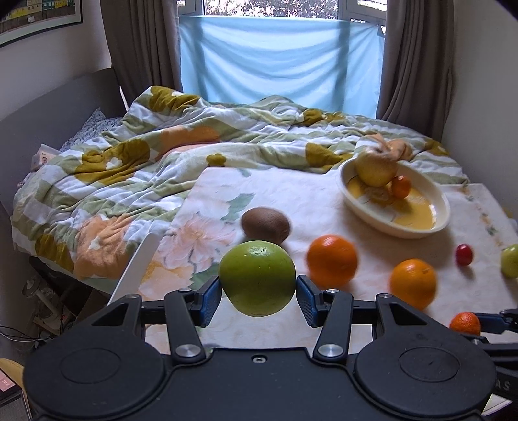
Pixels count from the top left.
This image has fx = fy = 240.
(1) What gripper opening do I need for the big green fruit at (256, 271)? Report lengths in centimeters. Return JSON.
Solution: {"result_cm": 4.3}
